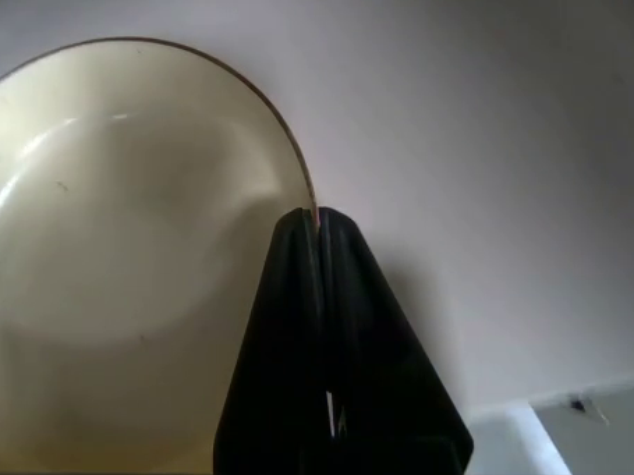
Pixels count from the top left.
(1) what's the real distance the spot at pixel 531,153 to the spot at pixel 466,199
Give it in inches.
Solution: 1.1 inches
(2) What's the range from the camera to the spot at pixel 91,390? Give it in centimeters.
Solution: 16.1 centimeters from the camera.
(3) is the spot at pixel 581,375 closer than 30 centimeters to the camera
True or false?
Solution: true
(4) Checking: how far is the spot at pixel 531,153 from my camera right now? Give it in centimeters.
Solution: 17.1 centimeters.
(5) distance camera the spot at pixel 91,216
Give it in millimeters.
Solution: The depth is 174 millimeters.
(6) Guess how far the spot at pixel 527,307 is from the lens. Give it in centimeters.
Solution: Its depth is about 16.0 centimeters.
